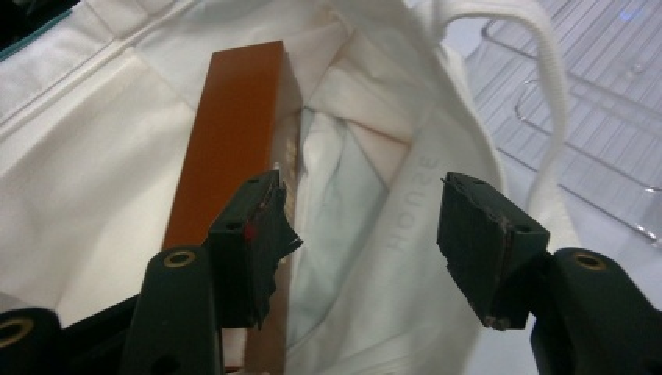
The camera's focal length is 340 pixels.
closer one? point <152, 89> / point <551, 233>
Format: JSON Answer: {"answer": "point <551, 233>"}
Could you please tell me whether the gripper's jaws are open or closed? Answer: They are open.
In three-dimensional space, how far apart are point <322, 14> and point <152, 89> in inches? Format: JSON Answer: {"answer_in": 5.1}
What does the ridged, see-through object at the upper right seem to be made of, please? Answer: It seems to be made of clear plastic.
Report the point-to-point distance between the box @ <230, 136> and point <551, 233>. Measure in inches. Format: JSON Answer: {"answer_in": 7.1}
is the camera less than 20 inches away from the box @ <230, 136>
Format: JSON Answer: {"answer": true}
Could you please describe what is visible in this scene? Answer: A dark two-fingered gripper with worn pads is positioned over a pale fabric bag. An orange-brown rectangular block or box is inside the bag, and faint lettering can be seen on the cloth. A clear, ridged object rests on a light surface at the upper right.
